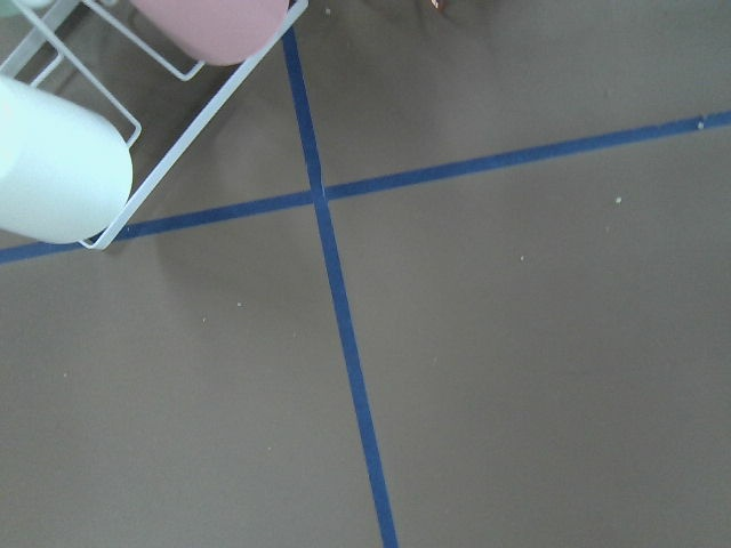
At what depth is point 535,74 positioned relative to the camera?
36.0 cm

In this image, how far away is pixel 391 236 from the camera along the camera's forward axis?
357 millimetres

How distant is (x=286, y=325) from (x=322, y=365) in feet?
0.119

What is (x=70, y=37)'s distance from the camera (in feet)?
1.194

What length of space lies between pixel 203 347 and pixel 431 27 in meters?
0.266

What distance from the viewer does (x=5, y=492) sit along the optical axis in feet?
1.162

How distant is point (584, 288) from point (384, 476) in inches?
7.18

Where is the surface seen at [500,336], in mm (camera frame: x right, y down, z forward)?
(90, 39, 354)

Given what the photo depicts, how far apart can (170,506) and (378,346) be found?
0.174 m

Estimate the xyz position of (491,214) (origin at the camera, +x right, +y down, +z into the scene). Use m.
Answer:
(0.084, -0.042, 0.357)

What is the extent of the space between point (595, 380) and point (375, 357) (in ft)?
0.481

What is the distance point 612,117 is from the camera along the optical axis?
0.358m

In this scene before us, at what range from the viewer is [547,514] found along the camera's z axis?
0.349m

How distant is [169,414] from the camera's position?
0.355 meters

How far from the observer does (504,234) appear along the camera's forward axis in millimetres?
356

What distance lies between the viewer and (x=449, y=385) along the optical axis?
0.353 m

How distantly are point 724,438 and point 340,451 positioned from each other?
0.254 meters

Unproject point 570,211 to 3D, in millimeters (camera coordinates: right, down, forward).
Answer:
(137, -44, 356)
